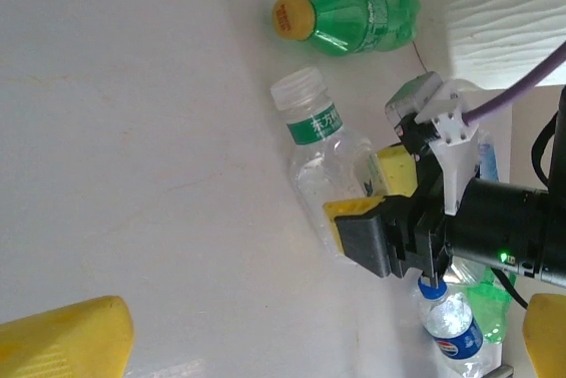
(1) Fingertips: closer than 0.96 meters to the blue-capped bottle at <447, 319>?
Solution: Yes
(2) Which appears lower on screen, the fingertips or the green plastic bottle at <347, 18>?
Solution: The fingertips
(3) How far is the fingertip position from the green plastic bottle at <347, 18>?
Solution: Around 10.2 inches
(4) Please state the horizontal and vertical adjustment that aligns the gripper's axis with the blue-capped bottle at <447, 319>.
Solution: 5.8 inches right / 11.5 inches down
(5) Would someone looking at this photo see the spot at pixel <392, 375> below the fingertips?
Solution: Yes
